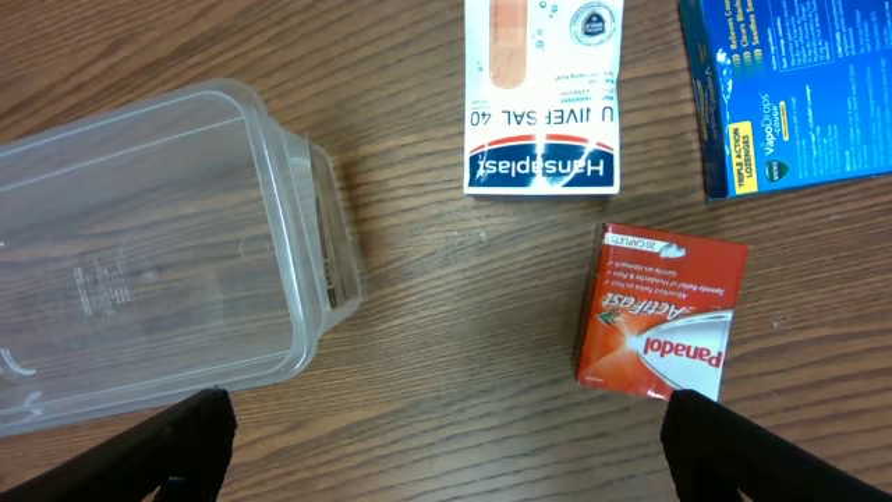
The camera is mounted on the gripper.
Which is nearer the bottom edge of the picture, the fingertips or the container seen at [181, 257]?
The fingertips.
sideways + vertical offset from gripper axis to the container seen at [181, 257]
Left by 182 mm; down by 63 mm.
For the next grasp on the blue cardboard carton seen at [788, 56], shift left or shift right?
Right.
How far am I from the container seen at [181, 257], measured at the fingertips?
283 mm.
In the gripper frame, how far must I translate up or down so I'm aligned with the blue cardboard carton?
Up by 66 mm.
